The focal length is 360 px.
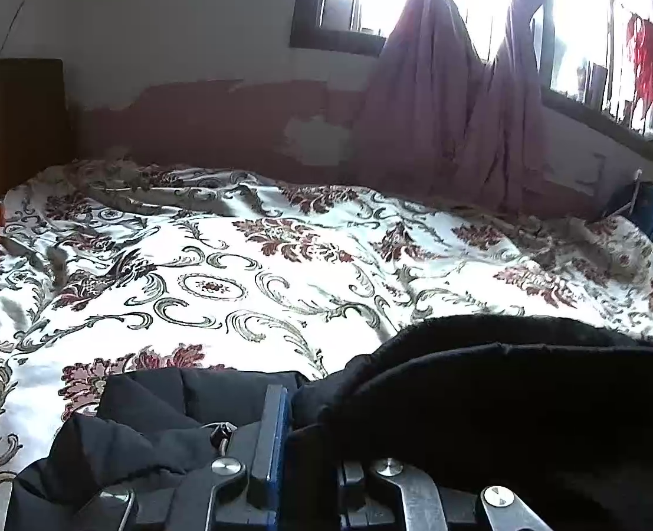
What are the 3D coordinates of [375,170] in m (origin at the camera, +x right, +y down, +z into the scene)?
(0.157, -0.302, 1.132)

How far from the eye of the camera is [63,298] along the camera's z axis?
14.72 inches

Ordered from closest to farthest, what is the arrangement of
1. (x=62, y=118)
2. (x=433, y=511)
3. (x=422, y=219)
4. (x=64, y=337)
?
1. (x=433, y=511)
2. (x=64, y=337)
3. (x=422, y=219)
4. (x=62, y=118)

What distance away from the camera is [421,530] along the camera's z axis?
2.19 inches

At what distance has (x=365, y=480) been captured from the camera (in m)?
0.076

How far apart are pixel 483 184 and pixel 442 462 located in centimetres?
116.9

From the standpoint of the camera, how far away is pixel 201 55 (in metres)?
1.021

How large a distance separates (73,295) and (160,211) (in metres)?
0.464

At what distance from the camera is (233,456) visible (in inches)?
3.19

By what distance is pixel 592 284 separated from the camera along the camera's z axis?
81.9cm

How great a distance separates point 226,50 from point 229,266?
93.3cm

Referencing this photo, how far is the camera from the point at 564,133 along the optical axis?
106.6cm

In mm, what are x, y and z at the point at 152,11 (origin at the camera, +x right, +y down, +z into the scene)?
(-574, -907, 932)

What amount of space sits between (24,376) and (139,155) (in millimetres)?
1132

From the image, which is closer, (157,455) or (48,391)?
(157,455)

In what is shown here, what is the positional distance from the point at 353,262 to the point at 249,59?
2.875 ft

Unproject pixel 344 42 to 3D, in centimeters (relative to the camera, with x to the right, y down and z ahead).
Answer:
(6.8, -71.9, 101.5)

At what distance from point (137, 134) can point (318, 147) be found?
0.647 meters

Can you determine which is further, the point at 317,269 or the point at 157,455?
the point at 317,269

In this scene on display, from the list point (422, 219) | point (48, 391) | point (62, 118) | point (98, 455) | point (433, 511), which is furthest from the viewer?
point (62, 118)

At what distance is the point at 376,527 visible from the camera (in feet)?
0.203

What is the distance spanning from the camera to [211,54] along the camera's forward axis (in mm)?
1022

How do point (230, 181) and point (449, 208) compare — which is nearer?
point (230, 181)
